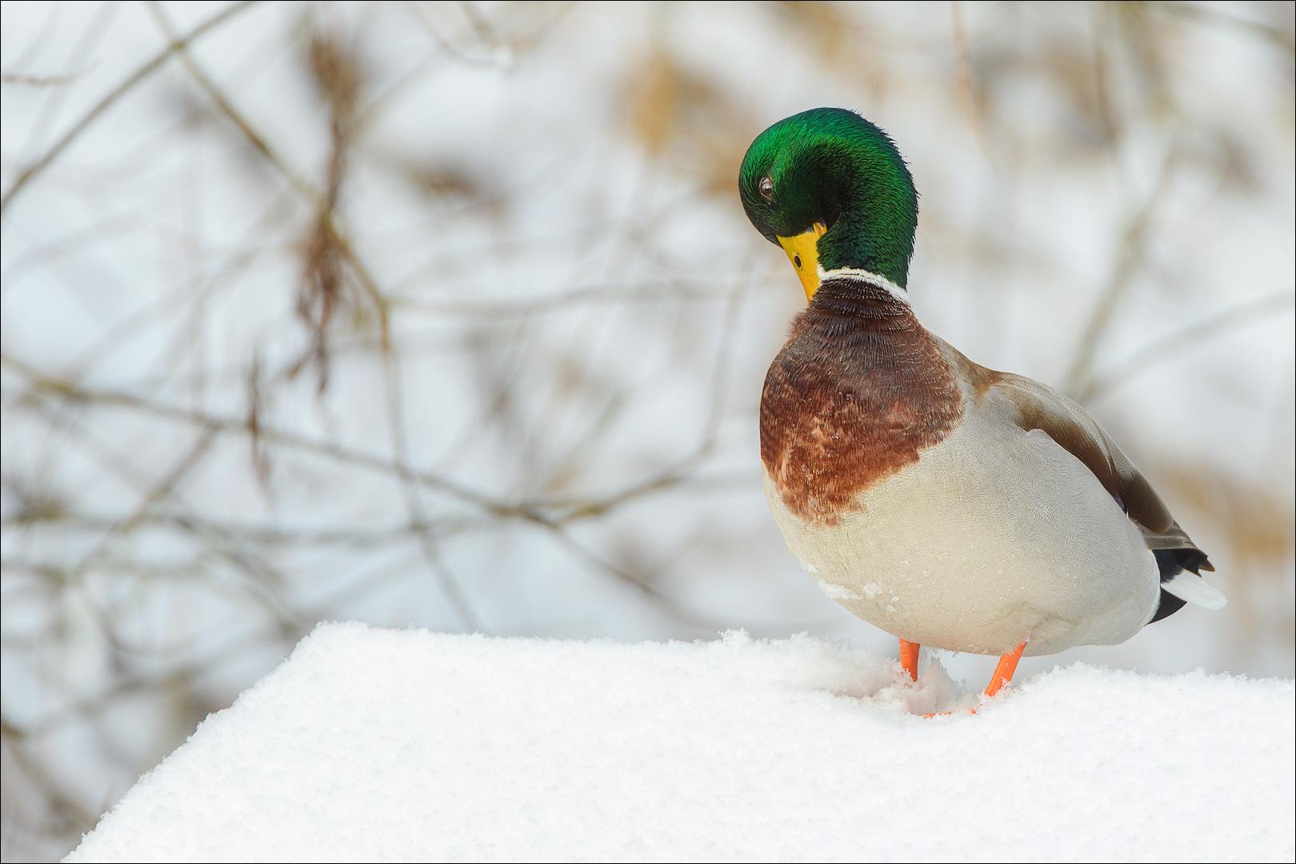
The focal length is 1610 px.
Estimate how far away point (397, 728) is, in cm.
80.3
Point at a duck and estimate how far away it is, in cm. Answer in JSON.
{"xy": [936, 439], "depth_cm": 76.1}
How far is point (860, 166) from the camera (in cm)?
78.8
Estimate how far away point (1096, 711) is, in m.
0.753
